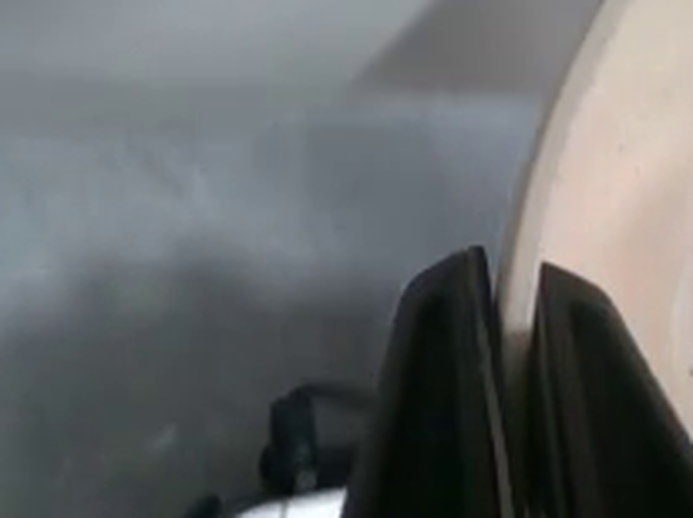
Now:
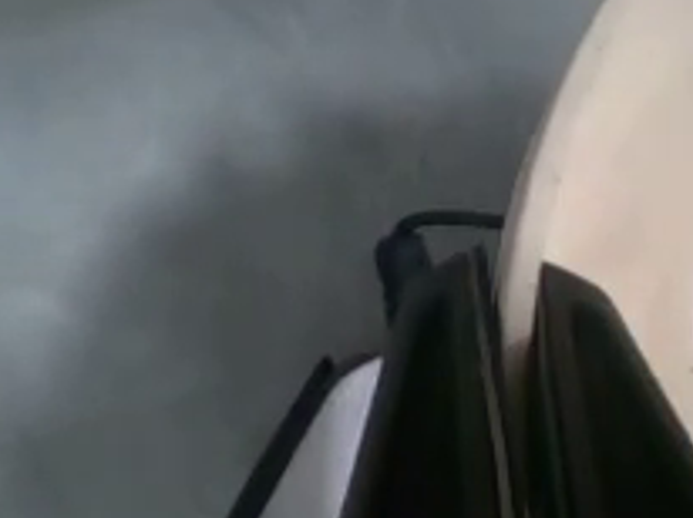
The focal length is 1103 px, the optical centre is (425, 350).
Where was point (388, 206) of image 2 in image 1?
[247, 356]
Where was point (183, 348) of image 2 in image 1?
[25, 453]
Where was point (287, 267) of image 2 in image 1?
[143, 394]
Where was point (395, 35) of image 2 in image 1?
[283, 204]
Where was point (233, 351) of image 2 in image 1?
[74, 465]
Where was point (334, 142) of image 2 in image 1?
[210, 288]
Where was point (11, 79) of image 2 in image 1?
out of view
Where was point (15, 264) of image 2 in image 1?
out of view
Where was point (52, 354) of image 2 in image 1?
out of view
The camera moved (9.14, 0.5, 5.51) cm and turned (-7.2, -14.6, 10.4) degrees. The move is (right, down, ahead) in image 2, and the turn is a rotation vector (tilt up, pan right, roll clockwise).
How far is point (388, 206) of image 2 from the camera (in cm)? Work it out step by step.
In image 1: (247, 356)
Lens distortion: small
With the camera's turn undone = (247, 356) rotated by (7.2, 14.6, -10.4) degrees = (520, 224)
Parallax in x = 520 - 388 = 132 px
Pixels from centre = 520 - 425 = 95 px
Depth = (focal length * move right - pixels from centre * move ahead) / parallax = (1103 * 9.14 - 95 * 5.51) / 132 = (10081.42 - 523.45) / 132 = 9557.97 / 132 = 72.4 cm
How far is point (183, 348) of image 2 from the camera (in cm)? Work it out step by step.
In image 1: (25, 453)
Lens distortion: small
With the camera's turn undone = (25, 453) rotated by (7.2, 14.6, -10.4) degrees = (334, 354)
Parallax in x = 334 - 183 = 151 px
Pixels from centre = 334 - 425 = -91 px
Depth = (focal length * move right - pixels from centre * move ahead) / parallax = (1103 * 9.14 - (-91) * 5.51) / 151 = (10081.42 - (-501.41)) / 151 = 10582.83 / 151 = 70.1 cm
